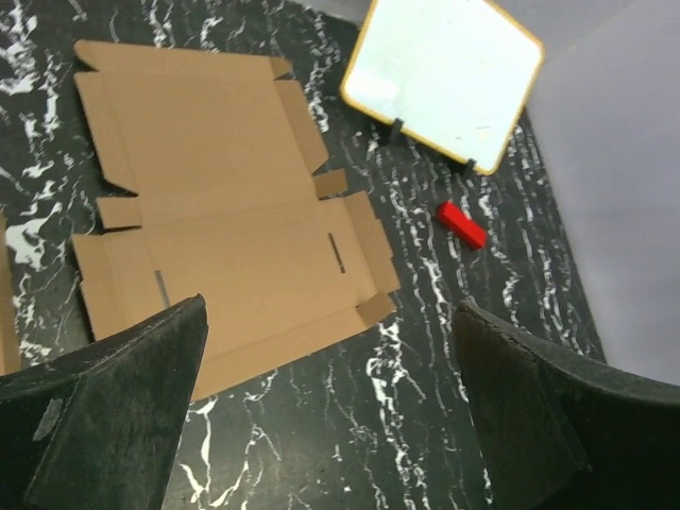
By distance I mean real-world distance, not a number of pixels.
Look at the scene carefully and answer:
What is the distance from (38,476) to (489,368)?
0.101m

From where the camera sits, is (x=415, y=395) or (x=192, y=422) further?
(x=415, y=395)

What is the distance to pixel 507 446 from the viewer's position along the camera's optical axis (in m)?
0.101

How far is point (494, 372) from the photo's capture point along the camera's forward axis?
10.9 centimetres

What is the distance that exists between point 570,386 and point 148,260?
35.6cm

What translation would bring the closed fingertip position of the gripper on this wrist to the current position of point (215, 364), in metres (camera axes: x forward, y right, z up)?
(0.221, -0.103, -0.077)

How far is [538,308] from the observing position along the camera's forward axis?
0.673 meters

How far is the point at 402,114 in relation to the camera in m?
0.562

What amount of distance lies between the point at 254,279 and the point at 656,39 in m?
0.822

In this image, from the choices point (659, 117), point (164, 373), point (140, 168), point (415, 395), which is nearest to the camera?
point (164, 373)

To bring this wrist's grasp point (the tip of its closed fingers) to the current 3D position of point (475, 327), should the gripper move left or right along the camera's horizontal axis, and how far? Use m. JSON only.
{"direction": "right", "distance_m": 0.044}

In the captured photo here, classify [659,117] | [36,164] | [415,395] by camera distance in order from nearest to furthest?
[36,164] → [415,395] → [659,117]

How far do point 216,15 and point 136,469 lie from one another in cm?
52.0

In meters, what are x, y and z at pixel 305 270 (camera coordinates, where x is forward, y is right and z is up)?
(0.451, -0.029, -0.014)

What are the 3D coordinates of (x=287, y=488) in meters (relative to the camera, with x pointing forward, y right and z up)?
(0.374, -0.041, -0.209)

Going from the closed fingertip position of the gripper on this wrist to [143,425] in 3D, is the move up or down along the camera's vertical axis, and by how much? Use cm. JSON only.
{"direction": "down", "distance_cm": 2.2}

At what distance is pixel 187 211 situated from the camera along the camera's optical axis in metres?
0.398

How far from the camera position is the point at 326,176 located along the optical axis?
0.480 metres

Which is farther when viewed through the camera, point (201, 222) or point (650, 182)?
point (650, 182)

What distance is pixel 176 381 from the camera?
0.122 m

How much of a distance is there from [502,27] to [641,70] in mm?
351

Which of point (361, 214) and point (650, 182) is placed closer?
point (361, 214)

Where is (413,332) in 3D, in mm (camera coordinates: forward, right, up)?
(511, 100, -91)

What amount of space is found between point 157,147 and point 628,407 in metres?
0.420

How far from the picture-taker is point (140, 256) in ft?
1.189

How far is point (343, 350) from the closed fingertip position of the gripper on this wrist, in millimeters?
311

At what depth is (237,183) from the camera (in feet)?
1.432
